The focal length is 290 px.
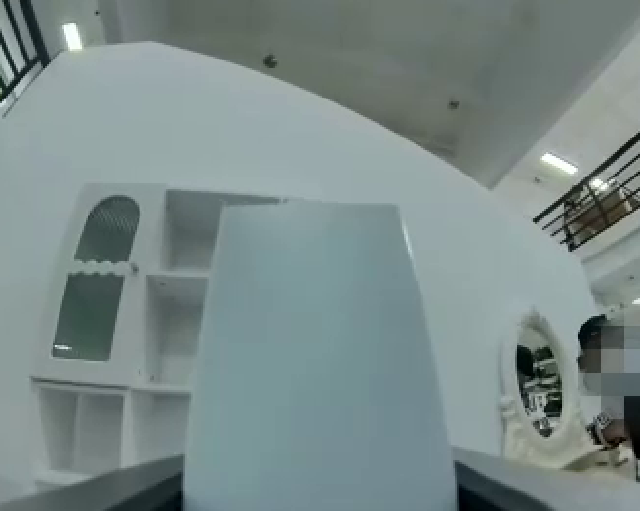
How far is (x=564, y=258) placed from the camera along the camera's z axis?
1826 mm

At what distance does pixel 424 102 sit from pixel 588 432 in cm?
531.3

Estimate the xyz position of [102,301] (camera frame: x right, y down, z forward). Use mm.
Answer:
(-599, 106, 700)

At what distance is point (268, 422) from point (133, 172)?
1.496 metres

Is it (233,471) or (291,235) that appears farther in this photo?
(291,235)

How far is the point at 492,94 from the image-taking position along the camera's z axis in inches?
180.73

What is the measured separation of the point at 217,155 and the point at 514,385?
1786 millimetres

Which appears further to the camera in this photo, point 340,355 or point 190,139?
point 190,139

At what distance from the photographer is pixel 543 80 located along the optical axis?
3.595 m

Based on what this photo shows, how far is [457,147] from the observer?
218.26 inches

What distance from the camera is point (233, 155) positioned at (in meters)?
1.426

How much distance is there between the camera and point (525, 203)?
201.05 inches

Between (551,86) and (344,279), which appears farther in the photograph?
(551,86)

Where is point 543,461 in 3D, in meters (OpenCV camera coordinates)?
(1.067, 0.923, 0.966)

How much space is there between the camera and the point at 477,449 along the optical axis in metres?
0.969

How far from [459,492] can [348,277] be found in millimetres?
81

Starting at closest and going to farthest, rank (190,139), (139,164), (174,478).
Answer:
(174,478), (139,164), (190,139)

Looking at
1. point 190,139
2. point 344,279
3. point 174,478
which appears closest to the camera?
point 174,478

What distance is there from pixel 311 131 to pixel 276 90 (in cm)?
44.2

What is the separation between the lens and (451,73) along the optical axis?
174.77 inches

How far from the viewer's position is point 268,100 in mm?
1740

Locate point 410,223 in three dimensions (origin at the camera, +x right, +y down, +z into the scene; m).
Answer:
(0.463, -0.173, 1.493)

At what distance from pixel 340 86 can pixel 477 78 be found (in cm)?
232.4
